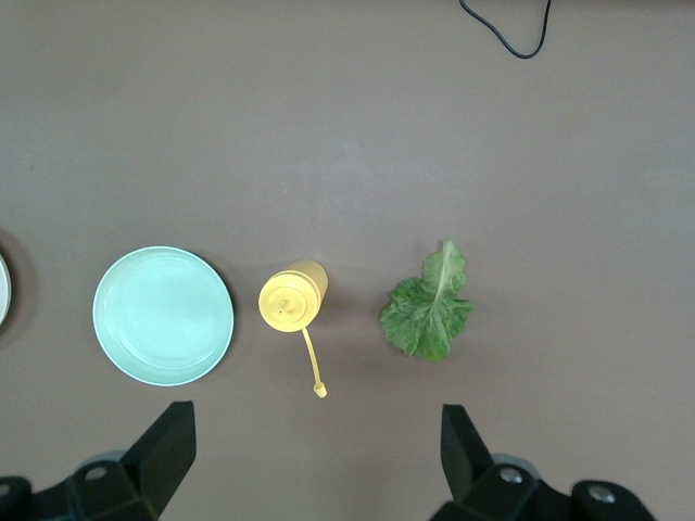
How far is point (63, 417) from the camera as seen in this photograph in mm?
624

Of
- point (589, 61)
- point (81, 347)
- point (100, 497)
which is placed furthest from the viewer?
point (81, 347)

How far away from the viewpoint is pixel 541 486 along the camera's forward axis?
0.344 feet

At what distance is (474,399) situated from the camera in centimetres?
60.7

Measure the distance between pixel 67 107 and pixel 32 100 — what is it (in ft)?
0.168

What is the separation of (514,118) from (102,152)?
1.896ft

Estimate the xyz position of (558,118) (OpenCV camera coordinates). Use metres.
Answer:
(0.287, -0.197, 0.573)

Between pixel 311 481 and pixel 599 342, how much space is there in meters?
0.467

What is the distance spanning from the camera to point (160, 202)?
0.594 metres

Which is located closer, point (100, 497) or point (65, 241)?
point (100, 497)

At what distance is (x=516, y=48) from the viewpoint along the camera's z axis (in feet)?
1.862

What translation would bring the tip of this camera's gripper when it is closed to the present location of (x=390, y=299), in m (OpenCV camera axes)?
(0.068, -0.008, 0.435)

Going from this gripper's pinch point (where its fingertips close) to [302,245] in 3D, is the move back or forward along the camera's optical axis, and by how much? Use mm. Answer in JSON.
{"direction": "forward", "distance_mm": 431}

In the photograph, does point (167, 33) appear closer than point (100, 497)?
No

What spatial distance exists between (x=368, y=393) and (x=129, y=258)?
0.388 m

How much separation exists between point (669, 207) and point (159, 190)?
0.716 m

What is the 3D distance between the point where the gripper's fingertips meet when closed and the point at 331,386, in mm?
463

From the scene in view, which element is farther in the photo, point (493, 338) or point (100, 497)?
point (493, 338)

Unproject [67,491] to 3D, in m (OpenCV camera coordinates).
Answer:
(-0.068, 0.056, 0.101)

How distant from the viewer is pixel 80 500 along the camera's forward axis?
0.096m

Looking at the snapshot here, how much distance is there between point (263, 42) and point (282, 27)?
1.33 inches

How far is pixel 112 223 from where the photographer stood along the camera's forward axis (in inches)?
23.55

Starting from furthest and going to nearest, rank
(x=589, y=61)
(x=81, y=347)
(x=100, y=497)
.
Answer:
1. (x=81, y=347)
2. (x=589, y=61)
3. (x=100, y=497)

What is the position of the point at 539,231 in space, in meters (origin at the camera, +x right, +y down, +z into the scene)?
(0.265, -0.043, 0.586)

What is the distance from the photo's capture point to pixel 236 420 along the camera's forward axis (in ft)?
2.026

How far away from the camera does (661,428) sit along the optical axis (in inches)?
23.74

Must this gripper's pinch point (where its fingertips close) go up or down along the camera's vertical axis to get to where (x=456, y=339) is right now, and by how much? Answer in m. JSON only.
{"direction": "down", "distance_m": 0.050}
